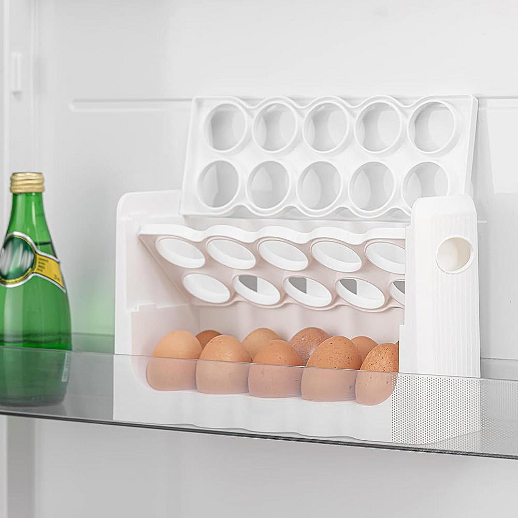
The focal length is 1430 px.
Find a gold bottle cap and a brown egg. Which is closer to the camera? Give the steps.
Gold bottle cap: pixel (27, 183), depth ≈ 117.9 cm
Brown egg: pixel (331, 371), depth ≈ 102.4 cm
Depths: 102.4 < 117.9
Answer: brown egg
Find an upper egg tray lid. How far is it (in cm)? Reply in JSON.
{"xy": [326, 155], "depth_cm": 115.0}
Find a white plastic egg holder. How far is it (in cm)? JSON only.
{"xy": [305, 290], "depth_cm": 118.0}
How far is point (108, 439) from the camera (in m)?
1.27
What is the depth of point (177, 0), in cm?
122.9
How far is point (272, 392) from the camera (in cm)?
104.3
